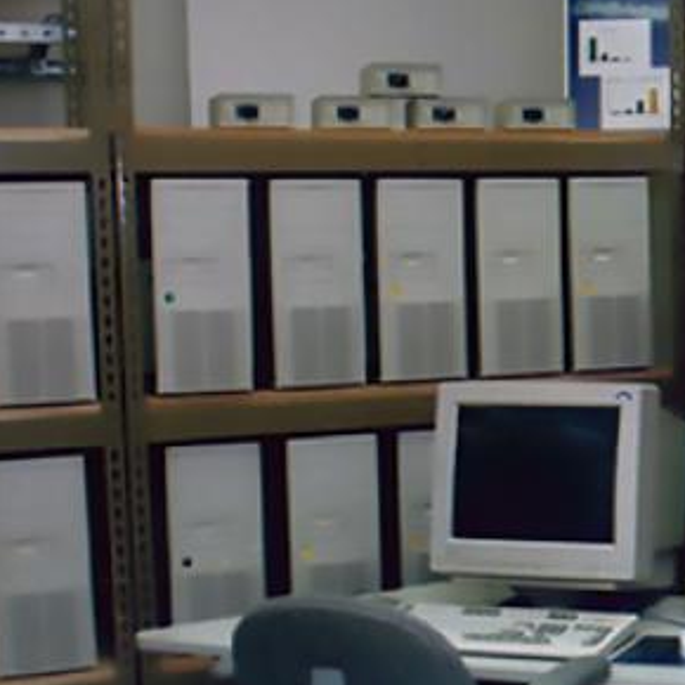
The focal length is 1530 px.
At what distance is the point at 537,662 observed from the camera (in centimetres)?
228

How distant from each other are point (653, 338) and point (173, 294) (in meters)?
0.99

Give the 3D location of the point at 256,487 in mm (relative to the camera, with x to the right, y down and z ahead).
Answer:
(-158, 269, 2837)

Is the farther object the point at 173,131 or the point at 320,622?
the point at 173,131

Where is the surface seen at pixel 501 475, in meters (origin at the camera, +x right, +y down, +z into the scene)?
(0.27, 0.23, 2.62)

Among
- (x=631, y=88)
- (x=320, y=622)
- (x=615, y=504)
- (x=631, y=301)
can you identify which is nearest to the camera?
(x=320, y=622)

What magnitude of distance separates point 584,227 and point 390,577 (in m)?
0.78

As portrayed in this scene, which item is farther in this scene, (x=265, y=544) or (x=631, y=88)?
(x=631, y=88)

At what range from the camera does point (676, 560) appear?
292cm

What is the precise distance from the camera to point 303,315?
284cm

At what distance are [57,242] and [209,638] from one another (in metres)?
0.74

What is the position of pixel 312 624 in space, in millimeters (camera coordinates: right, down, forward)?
(-40, 388, 2105)

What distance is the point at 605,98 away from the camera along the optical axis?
169 inches

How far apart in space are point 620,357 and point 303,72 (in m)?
1.77

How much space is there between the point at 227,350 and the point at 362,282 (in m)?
0.29

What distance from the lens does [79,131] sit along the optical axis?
107 inches

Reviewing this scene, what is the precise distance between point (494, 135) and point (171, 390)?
2.57 feet

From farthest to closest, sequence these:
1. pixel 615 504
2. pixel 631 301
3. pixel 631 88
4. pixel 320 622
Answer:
pixel 631 88, pixel 631 301, pixel 615 504, pixel 320 622

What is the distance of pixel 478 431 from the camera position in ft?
8.67

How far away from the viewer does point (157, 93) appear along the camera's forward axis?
4.44 metres

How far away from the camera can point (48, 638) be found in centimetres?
275

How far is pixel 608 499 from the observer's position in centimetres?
254

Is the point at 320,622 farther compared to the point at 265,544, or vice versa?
the point at 265,544
